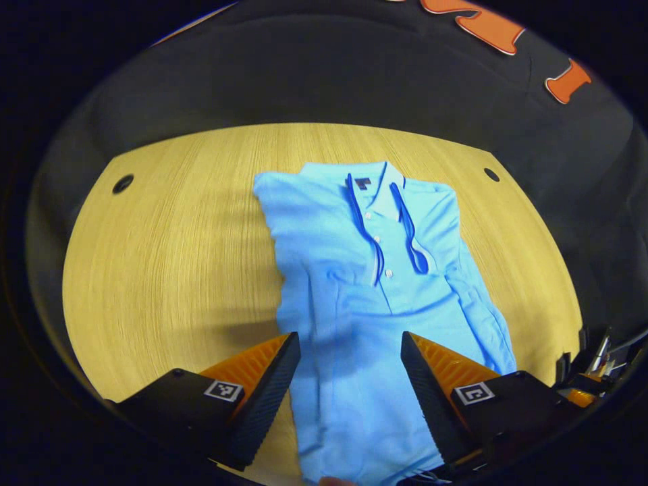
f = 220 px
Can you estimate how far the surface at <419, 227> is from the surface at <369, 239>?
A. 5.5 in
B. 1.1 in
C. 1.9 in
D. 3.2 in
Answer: D. 3.2 in
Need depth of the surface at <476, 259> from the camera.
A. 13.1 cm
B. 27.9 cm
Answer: B. 27.9 cm
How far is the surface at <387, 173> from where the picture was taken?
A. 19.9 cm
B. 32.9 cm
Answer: B. 32.9 cm
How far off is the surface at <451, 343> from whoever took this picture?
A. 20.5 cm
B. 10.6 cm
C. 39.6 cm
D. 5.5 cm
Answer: A. 20.5 cm
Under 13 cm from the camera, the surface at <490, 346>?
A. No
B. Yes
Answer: A. No
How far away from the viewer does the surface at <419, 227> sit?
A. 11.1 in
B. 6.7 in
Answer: A. 11.1 in
